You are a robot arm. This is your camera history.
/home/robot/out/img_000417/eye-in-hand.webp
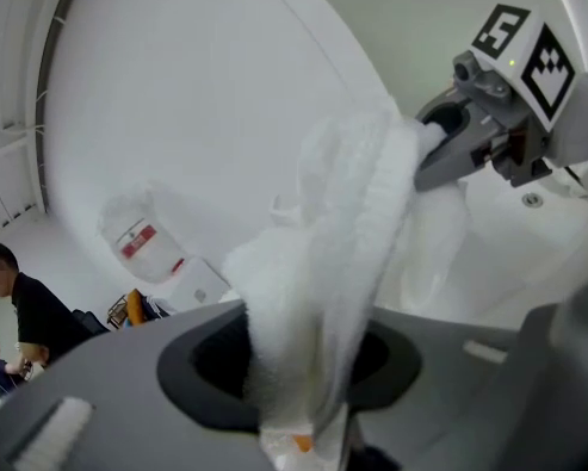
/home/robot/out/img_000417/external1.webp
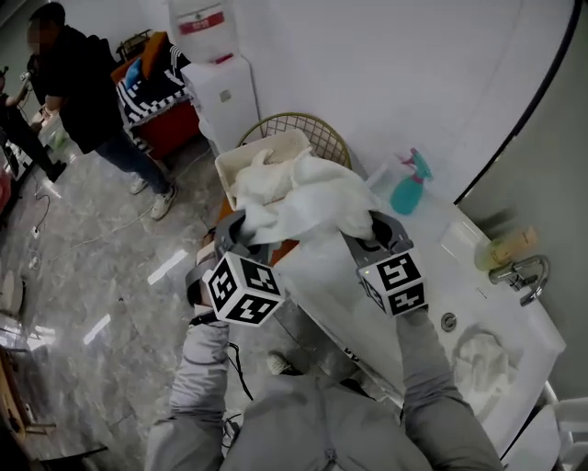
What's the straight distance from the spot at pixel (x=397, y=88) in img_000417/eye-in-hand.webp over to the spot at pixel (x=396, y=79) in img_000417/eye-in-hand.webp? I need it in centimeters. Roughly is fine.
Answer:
about 3 cm
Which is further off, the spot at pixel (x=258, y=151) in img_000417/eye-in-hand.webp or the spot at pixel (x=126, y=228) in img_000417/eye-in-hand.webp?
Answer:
the spot at pixel (x=126, y=228) in img_000417/eye-in-hand.webp
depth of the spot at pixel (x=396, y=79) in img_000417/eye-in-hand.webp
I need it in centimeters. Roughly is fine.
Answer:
about 43 cm
